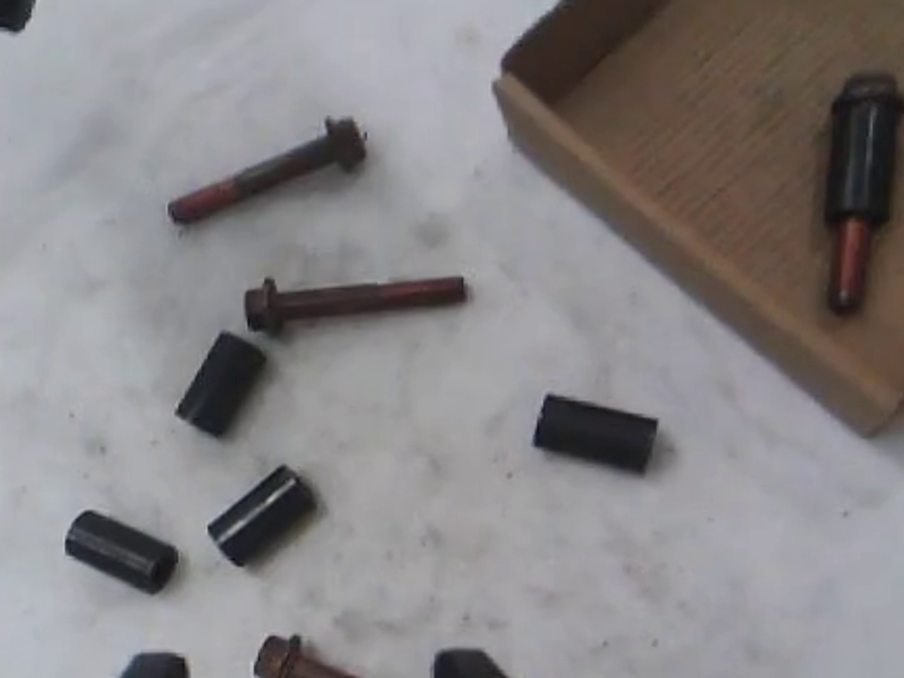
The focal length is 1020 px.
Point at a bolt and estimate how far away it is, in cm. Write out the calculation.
Location: (340, 147)
Endpoints: (170, 201), (363, 137)
Span in the image = sqrt((363 - 170)^2 + (201 - 137)^2) = 203 px
Real span ≈ 7.6 cm
Distance = focal length * real span / span in the image = 1020 * 7.6 / 203 = 38.2 cm
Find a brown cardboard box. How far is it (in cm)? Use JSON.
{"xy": [672, 97], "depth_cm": 34.0}
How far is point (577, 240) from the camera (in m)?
0.338
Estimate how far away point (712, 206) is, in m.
0.328
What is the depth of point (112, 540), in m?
0.337
